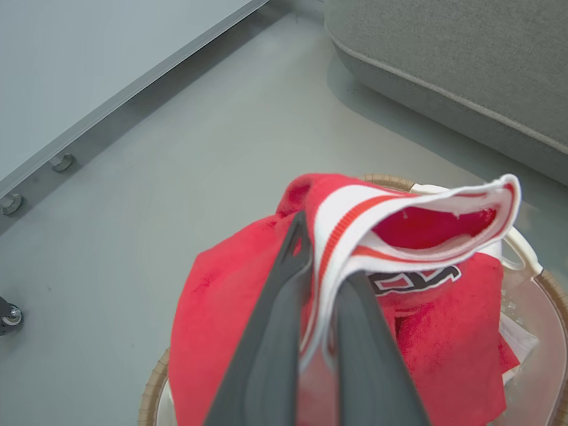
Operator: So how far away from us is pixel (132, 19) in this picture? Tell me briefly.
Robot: It's about 416 millimetres away.
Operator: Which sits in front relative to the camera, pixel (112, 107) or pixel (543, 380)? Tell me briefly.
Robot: The nearer one is pixel (543, 380).
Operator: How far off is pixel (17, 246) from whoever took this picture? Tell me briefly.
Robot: Its depth is about 465 millimetres.
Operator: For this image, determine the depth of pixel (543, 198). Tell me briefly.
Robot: Its depth is about 365 millimetres.
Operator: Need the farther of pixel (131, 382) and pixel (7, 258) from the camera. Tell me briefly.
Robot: Pixel (7, 258) is the more distant one.
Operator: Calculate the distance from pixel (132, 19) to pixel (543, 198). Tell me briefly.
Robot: The distance is about 642 millimetres.
